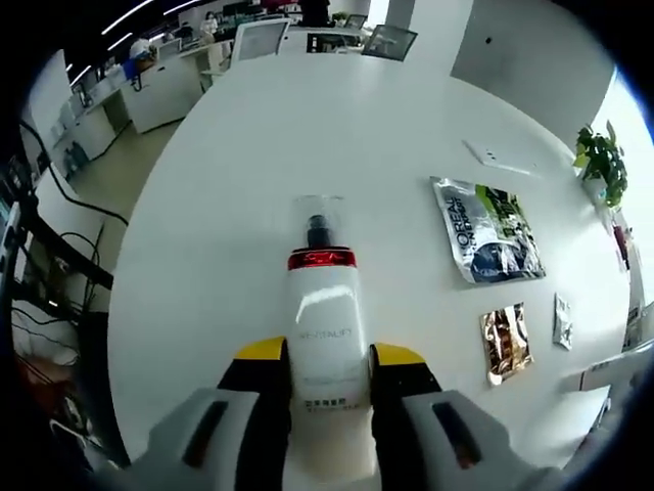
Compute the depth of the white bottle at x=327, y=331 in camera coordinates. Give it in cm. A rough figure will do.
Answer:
9 cm.
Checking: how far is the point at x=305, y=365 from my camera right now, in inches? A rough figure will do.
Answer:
3 in.
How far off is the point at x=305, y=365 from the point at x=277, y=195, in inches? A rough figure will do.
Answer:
5 in.
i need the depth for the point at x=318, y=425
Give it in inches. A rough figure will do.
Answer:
3 in.
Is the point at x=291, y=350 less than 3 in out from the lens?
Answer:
No.
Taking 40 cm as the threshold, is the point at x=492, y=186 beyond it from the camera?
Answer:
No.
